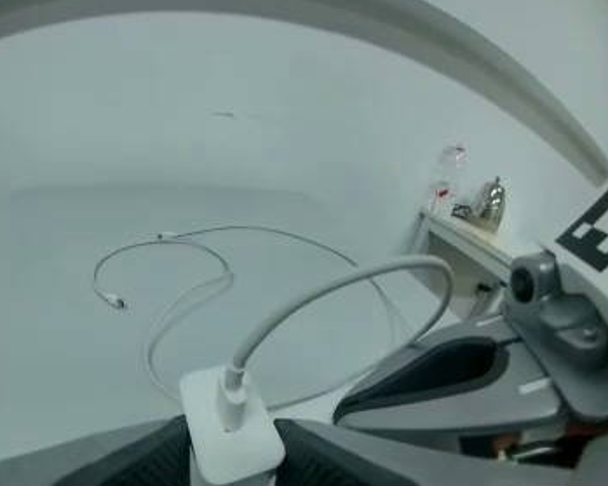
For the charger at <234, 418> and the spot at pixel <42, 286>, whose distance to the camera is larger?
The spot at pixel <42, 286>
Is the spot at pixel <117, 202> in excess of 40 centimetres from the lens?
Yes
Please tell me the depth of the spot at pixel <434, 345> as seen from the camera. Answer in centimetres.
Roughly 14.4 centimetres
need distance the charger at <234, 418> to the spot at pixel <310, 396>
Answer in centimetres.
Roughly 12.7 centimetres
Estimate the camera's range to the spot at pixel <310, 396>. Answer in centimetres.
Roughly 18.6 centimetres
